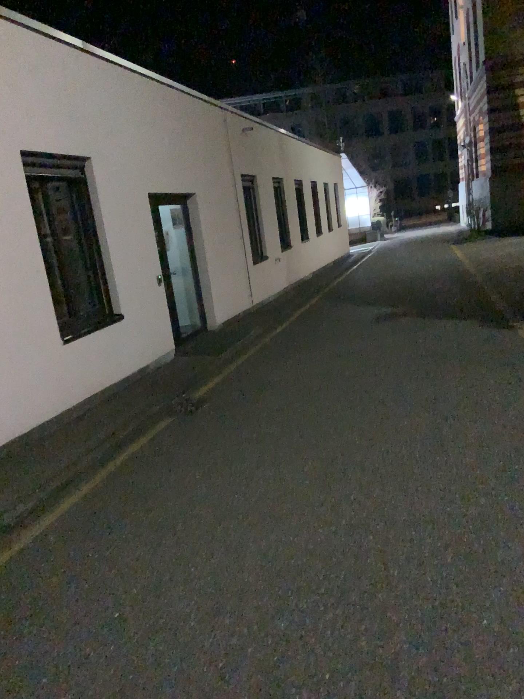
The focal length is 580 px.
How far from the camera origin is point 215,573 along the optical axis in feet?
8.77

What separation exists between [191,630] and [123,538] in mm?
990

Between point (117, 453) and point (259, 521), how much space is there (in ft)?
5.94

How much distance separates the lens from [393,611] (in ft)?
7.31

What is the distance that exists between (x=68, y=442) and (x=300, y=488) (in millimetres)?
2379

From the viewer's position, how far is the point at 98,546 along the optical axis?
10.3 ft

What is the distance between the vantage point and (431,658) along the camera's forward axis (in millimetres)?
1974

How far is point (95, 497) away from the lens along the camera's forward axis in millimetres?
3764

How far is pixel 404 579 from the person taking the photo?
2416mm

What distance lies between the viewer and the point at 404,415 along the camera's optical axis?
14.4ft

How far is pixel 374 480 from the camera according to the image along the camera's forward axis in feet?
11.0

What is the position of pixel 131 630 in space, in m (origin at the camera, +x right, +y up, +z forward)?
(-0.53, -1.19, 2.37)

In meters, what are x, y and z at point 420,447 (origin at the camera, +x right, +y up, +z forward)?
(1.03, -0.68, 3.72)

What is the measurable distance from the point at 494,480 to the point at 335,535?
964 millimetres

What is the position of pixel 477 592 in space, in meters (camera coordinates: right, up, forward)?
(0.85, -0.98, 2.26)

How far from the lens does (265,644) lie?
7.09 feet
